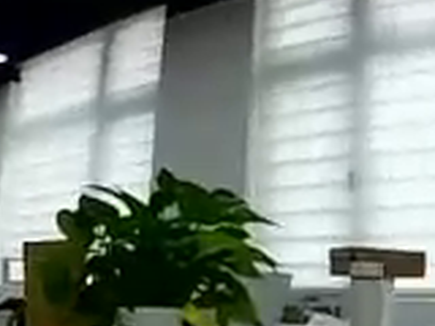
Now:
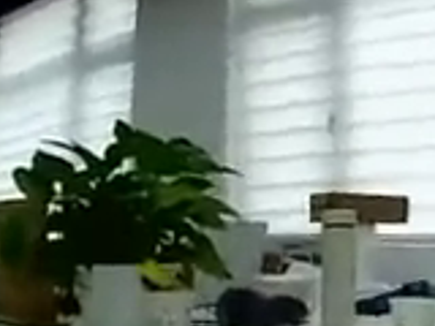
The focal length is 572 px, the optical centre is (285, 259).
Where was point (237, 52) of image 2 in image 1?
[260, 107]
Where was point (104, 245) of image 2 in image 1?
[145, 289]
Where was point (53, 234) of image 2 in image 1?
[91, 277]
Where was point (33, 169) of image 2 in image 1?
[78, 211]
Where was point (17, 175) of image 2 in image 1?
[60, 216]
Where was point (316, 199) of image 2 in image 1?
[336, 253]
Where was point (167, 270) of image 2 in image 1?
[206, 315]
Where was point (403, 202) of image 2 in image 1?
[421, 257]
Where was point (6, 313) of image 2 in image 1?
out of view
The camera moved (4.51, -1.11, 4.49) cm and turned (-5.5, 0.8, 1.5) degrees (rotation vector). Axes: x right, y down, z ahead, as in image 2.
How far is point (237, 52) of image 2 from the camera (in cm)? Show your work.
In image 1: (260, 107)
Lens distortion: too large to triangulate
Depth ≈ 270.8 cm
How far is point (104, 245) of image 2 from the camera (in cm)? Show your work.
In image 1: (145, 289)
Lens distortion: too large to triangulate
Depth ≈ 87.7 cm
